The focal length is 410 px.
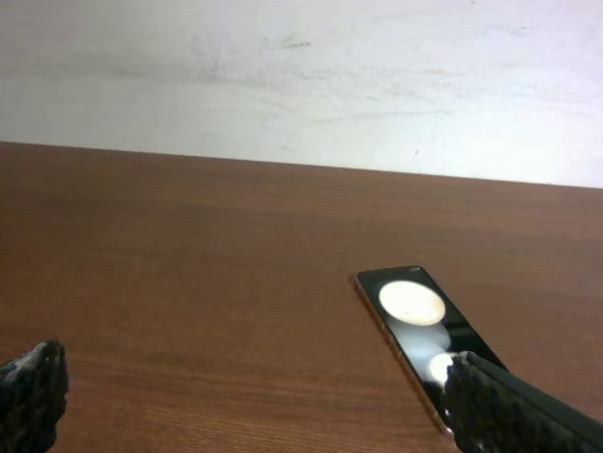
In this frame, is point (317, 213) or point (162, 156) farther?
point (162, 156)

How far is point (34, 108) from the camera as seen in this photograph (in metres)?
0.616

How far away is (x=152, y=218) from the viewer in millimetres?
478

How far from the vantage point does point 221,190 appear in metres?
0.546

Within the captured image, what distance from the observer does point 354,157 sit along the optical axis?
623 mm

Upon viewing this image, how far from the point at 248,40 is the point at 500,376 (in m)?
0.553

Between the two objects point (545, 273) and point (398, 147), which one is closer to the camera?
point (545, 273)

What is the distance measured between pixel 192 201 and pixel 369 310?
0.271 metres

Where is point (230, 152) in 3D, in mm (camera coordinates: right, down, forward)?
(-112, -115, 632)

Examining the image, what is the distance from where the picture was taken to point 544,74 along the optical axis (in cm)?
54.8

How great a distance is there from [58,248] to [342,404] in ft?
1.085

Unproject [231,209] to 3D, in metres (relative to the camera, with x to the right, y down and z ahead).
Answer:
(-0.088, -0.021, 0.508)

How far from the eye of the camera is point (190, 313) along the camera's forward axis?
34.7 centimetres

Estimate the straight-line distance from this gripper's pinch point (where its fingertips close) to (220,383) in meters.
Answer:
0.216

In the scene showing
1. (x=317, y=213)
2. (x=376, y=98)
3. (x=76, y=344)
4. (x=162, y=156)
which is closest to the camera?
(x=76, y=344)

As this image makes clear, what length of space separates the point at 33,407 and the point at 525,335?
373mm

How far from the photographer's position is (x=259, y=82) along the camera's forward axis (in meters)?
0.574

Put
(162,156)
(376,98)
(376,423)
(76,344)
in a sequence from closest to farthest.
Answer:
1. (376,423)
2. (76,344)
3. (376,98)
4. (162,156)

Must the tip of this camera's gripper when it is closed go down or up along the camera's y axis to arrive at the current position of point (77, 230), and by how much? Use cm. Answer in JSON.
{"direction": "up", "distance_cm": 2.9}

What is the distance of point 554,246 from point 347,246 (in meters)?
0.234

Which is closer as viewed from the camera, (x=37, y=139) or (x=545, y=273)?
(x=545, y=273)

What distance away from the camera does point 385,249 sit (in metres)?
0.452

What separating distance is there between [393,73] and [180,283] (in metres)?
0.395

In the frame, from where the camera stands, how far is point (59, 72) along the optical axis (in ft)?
1.913

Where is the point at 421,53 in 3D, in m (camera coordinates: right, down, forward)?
(0.155, -0.225, 0.544)

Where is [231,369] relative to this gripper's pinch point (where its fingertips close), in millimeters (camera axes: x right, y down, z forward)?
(-43, 73, 207)

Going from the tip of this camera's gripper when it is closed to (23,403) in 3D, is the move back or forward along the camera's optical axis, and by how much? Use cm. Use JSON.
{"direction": "back", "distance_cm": 2.2}
